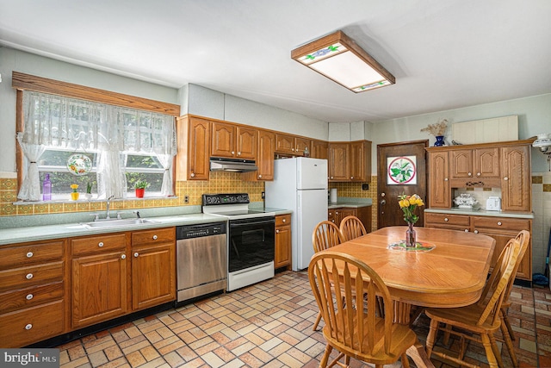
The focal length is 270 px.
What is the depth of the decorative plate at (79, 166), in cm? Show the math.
Opposite edges: (66, 165), (92, 165)
Actual span ~ 27.0 cm
Span in pixels = 92 - 66 = 26 px
Distance from the camera = focal length * actual span / span in pixels = 270 * 27.0 / 26 = 280.4 cm
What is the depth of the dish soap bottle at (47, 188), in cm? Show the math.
Opposite edges: (47, 173), (47, 200)
Actual span ~ 27.1 cm
Span in pixels = 200 - 173 = 27 px
Distance from the camera = focal length * actual span / span in pixels = 270 * 27.1 / 27 = 271.0 cm
